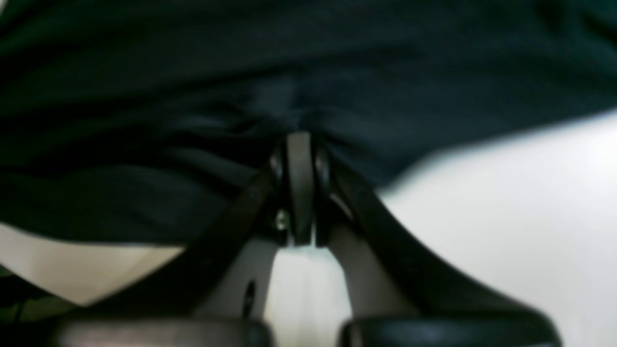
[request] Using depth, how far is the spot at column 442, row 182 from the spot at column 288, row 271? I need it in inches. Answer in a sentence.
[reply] The real-world distance between the spot at column 442, row 182 and the spot at column 288, row 271 is approximately 3.5 inches.
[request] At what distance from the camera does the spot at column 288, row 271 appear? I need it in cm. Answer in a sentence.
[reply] The spot at column 288, row 271 appears at a camera distance of 13.7 centimetres.
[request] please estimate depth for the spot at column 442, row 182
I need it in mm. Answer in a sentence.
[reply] The spot at column 442, row 182 has a depth from the camera of 129 millimetres.
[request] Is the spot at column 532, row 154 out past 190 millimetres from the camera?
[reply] nope
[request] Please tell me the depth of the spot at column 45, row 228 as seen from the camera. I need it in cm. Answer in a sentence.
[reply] The spot at column 45, row 228 has a depth from the camera of 15.6 centimetres.
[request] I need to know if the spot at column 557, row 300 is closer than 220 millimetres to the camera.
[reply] yep
